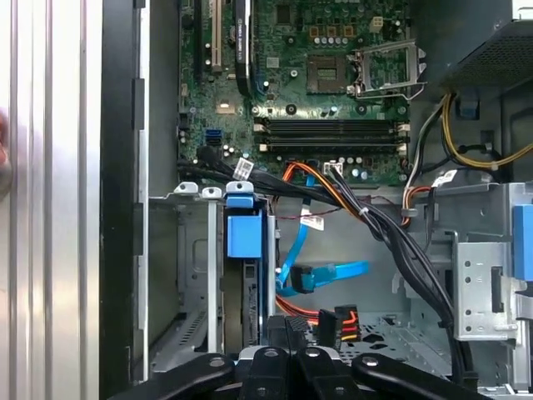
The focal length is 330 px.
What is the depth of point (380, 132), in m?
0.34
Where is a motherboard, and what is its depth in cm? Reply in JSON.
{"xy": [276, 77], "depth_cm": 35.4}
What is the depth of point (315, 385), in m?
0.09
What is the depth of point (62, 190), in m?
0.37
